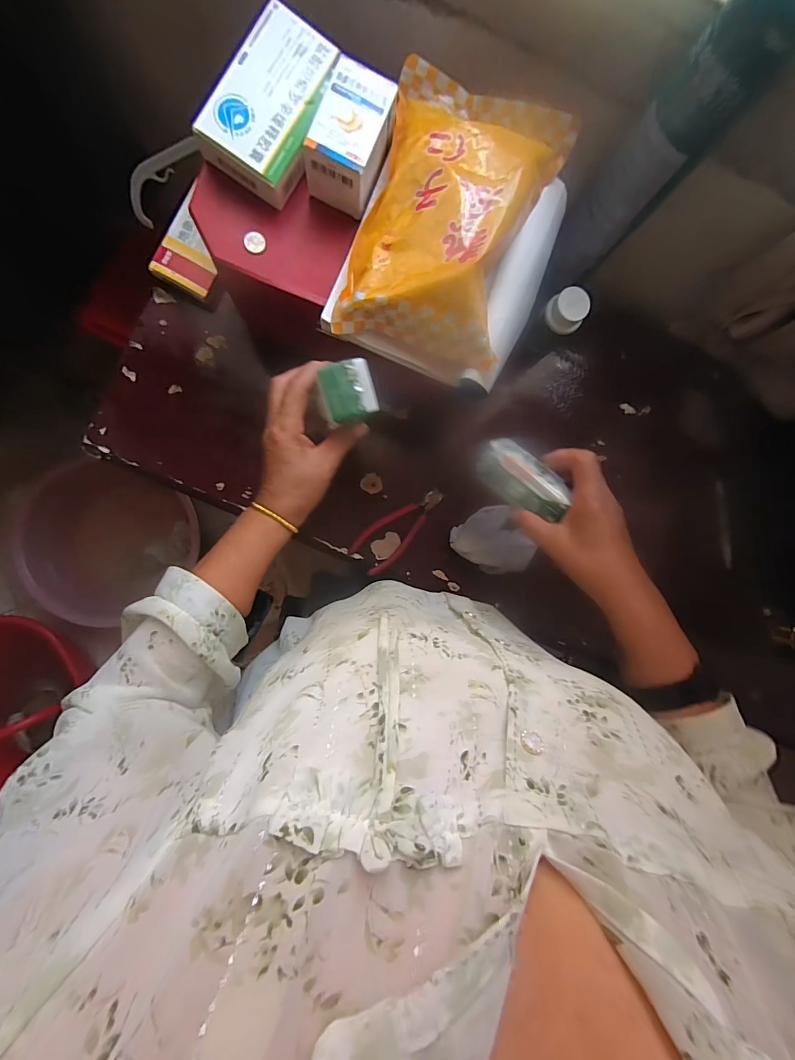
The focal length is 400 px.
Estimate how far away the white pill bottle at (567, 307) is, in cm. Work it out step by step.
Opposite edges: (586, 291), (549, 329)
Actual size across the view ≈ 6.2 cm
Size in pixels = √((586 − 549)² + (329 − 291)²) = 53 px
Distance = focal length × actual size / size in pixels = 400 × 6.2 / 53 = 46.8 cm
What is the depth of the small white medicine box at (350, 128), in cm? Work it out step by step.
Opposite edges: (375, 71), (323, 203)
Actual size across the view ≈ 12.2 cm
Size in pixels = √((375 − 323)² + (203 − 71)²) = 142 px
Distance = focal length × actual size / size in pixels = 400 × 12.2 / 142 = 34.4 cm
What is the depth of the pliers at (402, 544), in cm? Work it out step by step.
Opposite edges: (442, 498), (367, 574)
Actual size across the view ≈ 13.5 cm
Size in pixels = √((442 − 367)² + (574 − 498)²) = 107 px
Distance = focal length × actual size / size in pixels = 400 × 13.5 / 107 = 50.5 cm
